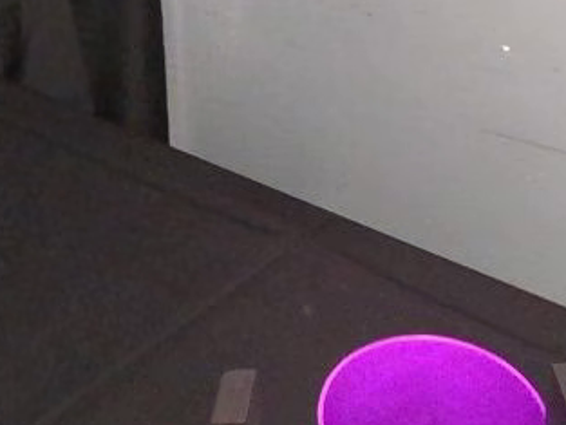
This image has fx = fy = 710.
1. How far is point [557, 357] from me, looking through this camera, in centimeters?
36.3 centimeters
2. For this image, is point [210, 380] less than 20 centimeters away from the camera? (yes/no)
no
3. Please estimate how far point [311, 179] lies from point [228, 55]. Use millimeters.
188 millimeters
